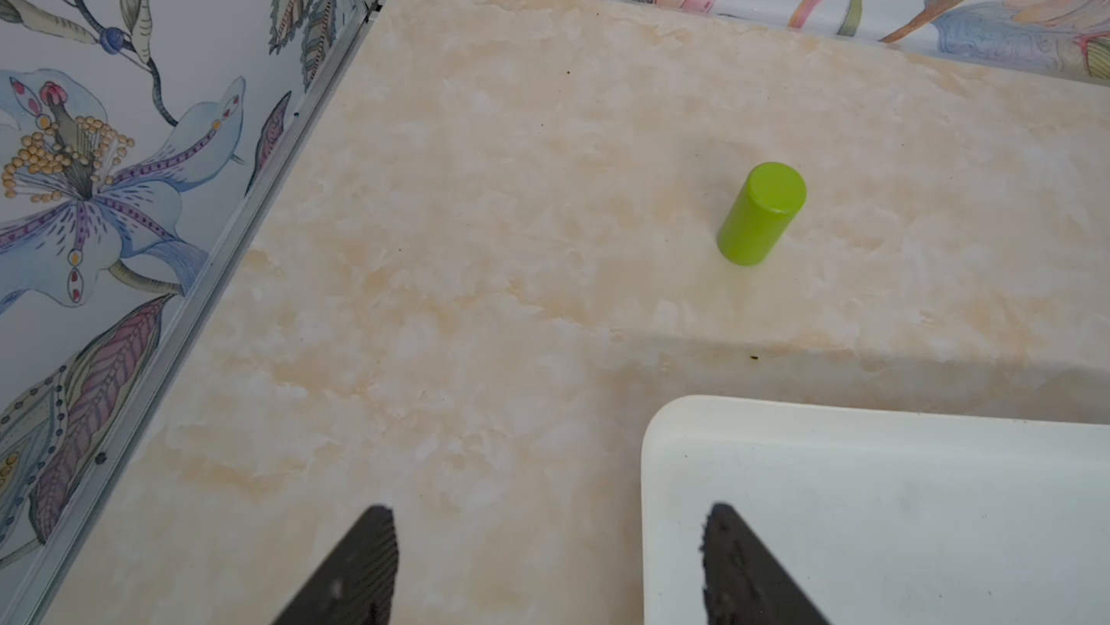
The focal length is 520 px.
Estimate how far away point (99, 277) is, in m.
0.293
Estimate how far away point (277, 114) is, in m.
0.406
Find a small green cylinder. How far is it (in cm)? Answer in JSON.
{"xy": [771, 197], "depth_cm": 25.8}
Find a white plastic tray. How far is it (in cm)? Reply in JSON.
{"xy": [1039, 567], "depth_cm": 23.5}
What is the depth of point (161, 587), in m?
0.236
